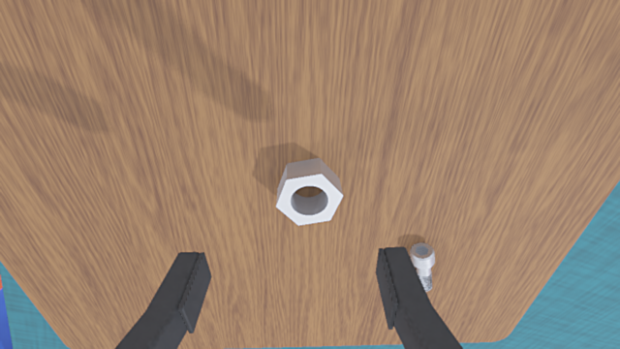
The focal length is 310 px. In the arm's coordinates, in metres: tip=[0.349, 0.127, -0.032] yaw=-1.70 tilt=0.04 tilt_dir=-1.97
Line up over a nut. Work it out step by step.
Nut: at (309, 205)
Going straight down, the gripper lands at: (293, 192)
Error right in the picture ≈ 0.008 m
Error up in the picture ≈ -0.017 m
Picture right, in the arm's axes = (cos(yaw), sin(yaw)) = (cos(-1.70), sin(-1.70)) = (-0.129, -0.992)
Picture up, in the arm's axes = (-sin(yaw), cos(yaw)) = (0.992, -0.129)
Move = error right · picture right + error up · picture up = 0.008 · (-0.129, -0.992) + (-0.017) · (0.992, -0.129) = (-0.018, -0.006) m
New position = tip + move = (0.349, 0.127) + (-0.018, -0.006) = (0.331, 0.121) m
Length of the move = √((-0.018)² + (-0.006)²) = 0.019 m
Lined up before the move (within 0.02 m)? 0.019 < 0.02, so yes
